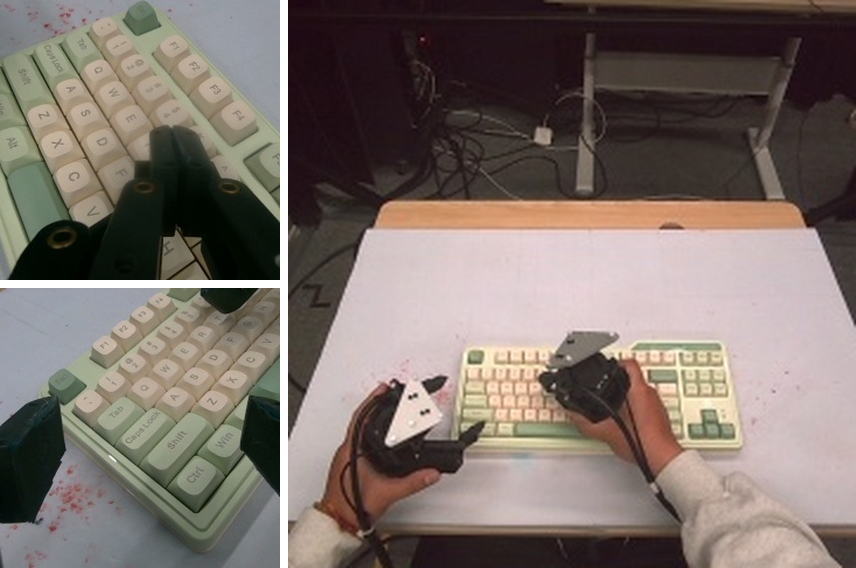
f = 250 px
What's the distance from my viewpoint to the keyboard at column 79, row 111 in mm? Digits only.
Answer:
131
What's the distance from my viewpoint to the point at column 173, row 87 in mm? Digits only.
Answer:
143
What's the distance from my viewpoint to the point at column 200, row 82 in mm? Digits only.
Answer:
138
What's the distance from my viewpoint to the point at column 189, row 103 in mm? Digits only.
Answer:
138
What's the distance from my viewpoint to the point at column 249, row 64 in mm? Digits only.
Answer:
198
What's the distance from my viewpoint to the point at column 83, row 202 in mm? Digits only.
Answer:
109
